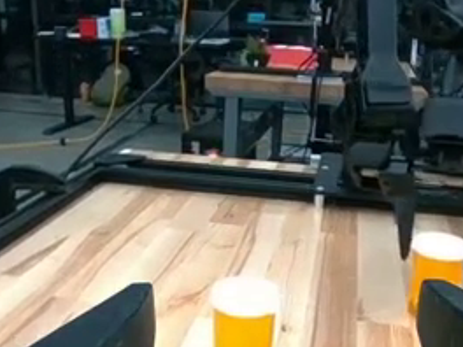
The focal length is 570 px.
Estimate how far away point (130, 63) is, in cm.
392.5
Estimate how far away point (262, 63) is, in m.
1.75
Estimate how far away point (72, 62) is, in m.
4.00
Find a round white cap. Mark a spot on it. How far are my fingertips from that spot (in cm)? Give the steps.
Where the fingertips would meet: at (293, 309), depth ≈ 11.0 cm
Round white cap: at (242, 297), depth ≈ 37.8 cm
Forward = object depth − fingertip depth = 37.8 − 11.0 = 26.8 cm
Right of the fingertips ≈ -0.9 cm
Down from the fingertips ≈ 3.9 cm
Straight-line distance = √(forward² + right² + down²) = √(26.8² + (-0.9)² + 3.9²) = 27.1 cm
